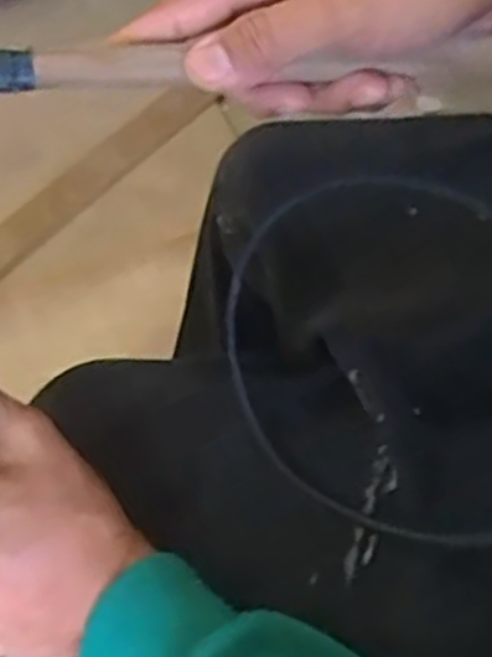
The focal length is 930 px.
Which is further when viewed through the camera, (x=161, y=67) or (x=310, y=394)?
(x=310, y=394)

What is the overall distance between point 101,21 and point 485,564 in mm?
1607

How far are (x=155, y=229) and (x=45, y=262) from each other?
0.165 metres

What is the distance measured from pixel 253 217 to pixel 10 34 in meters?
1.237

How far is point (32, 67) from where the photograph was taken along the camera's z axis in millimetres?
361

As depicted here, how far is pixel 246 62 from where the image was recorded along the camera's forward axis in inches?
14.18

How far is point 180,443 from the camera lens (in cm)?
46.9

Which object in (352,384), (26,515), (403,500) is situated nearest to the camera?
(26,515)

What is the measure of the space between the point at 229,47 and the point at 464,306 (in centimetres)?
19.7

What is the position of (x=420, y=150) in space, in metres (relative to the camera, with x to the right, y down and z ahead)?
(0.107, -0.110, 0.574)

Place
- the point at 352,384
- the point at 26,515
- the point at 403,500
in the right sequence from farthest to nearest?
1. the point at 352,384
2. the point at 403,500
3. the point at 26,515

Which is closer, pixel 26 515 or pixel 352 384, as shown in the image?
pixel 26 515

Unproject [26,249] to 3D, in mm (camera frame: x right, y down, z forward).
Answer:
(-321, -115, 1329)

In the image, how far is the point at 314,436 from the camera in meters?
0.435

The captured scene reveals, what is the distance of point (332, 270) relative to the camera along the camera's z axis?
57.3 cm

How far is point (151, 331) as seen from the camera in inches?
45.87

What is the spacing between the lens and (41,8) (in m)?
1.701

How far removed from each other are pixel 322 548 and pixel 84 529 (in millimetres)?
103

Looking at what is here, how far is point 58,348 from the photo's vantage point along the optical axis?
1.161 meters

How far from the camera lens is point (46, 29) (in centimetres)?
173.0

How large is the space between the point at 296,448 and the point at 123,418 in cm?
10.7

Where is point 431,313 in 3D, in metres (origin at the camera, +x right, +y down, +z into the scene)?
(0.096, -0.009, 0.492)
